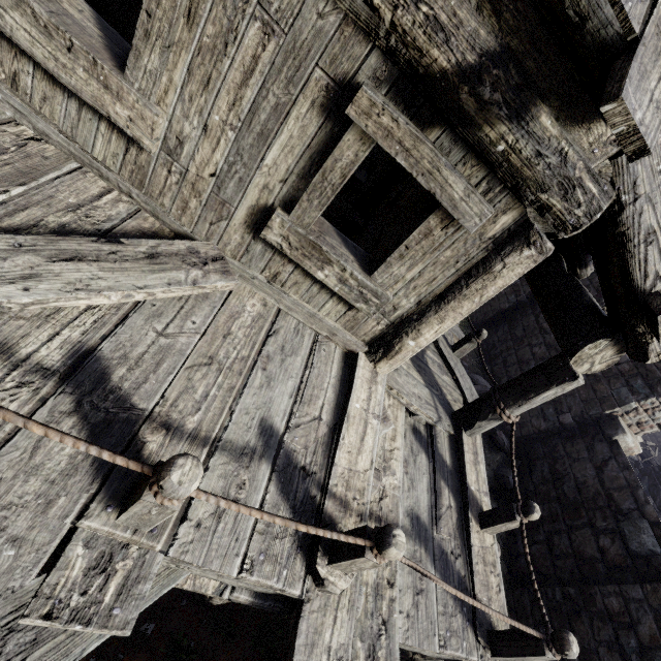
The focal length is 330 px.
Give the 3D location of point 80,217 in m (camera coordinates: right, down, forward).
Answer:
(-1.95, -0.88, 2.58)

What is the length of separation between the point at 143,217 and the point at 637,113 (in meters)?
3.48

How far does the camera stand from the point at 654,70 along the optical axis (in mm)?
1741

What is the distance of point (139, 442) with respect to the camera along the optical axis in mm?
2139

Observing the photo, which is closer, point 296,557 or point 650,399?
point 296,557

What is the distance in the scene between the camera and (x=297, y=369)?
334 centimetres

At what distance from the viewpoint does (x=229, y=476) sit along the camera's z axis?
2.41 metres

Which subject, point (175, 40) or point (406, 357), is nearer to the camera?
point (175, 40)

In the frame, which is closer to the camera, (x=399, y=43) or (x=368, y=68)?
(x=399, y=43)

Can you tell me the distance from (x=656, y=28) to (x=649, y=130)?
59cm

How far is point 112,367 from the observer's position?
7.29 ft

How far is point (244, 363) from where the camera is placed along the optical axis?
9.66 ft

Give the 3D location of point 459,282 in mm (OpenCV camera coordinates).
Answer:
(1201, -449, 3088)

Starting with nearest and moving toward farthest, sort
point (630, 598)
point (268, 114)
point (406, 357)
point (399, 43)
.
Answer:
1. point (399, 43)
2. point (268, 114)
3. point (406, 357)
4. point (630, 598)

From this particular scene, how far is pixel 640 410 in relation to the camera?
302 inches

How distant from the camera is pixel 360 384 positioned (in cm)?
365

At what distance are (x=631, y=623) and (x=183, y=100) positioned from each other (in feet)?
31.6

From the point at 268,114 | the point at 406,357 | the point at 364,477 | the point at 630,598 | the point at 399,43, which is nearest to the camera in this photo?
the point at 399,43

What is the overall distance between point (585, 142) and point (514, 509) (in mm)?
3729

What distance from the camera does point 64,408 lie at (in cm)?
196

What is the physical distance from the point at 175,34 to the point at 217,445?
2.86 m

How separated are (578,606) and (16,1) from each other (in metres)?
10.7

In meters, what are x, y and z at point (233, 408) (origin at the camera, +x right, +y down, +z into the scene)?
(-0.78, 0.63, 2.68)
